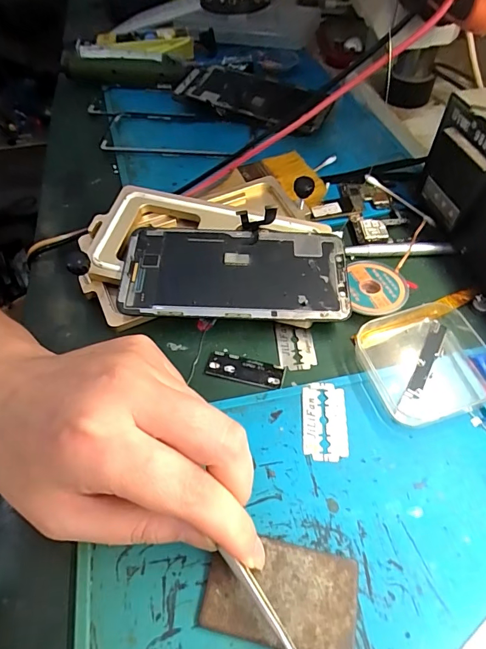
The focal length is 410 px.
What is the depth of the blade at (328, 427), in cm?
21.6
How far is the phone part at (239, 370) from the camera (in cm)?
23.8
